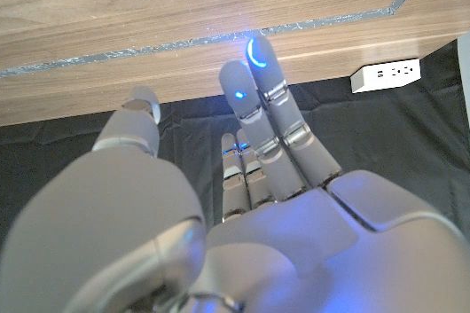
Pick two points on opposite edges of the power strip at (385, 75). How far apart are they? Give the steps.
Real size ≈ 5.8 cm
Opposite edges: (384, 64), (387, 87)
Size in the image = √((387 - 384)² + (87 - 64)²) = 23 px
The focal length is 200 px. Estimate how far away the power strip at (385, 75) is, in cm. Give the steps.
Depth = focal length × real size / size in the image = 200 × 5.8 / 23 = 50.4 cm
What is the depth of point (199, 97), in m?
0.543
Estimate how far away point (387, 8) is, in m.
0.277
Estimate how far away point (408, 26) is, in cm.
32.9
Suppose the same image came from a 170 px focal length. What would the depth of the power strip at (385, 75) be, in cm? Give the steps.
Depth = focal length × real size / size in the image = 170 × 5.8 / 23 = 42.9 cm
